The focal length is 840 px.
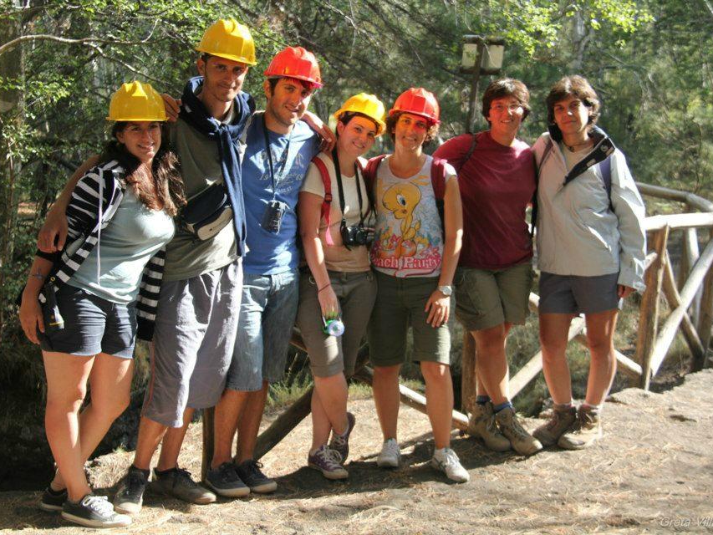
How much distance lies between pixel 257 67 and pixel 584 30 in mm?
12164

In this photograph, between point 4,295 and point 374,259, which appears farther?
point 4,295

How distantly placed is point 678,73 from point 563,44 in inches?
170

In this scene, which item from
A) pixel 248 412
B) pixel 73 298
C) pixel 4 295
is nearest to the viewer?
pixel 73 298

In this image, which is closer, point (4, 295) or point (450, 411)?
point (450, 411)

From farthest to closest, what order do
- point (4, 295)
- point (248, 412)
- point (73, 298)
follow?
point (4, 295) > point (248, 412) > point (73, 298)

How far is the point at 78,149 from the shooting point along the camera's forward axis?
7.57m

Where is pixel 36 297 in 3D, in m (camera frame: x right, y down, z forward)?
(-1.29, 0.12, 3.37)

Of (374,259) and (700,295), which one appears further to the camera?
(700,295)

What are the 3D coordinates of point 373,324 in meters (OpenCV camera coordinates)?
(0.09, 0.30, 4.44)

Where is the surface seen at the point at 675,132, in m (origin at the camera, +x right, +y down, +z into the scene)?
(6.30, -2.67, 16.75)

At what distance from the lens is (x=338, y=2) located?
385 inches

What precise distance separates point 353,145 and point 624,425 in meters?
2.83

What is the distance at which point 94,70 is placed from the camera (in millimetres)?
8222

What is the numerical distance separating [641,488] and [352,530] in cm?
171

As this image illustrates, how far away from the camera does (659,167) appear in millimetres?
15552

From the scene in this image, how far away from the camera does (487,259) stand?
15.0 feet

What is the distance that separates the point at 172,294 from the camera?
370 centimetres

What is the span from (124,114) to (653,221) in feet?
14.0

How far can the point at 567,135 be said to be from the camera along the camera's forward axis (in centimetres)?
466

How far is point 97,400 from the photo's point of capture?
3.62m

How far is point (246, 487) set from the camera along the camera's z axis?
13.4 feet

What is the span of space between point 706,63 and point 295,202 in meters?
16.0
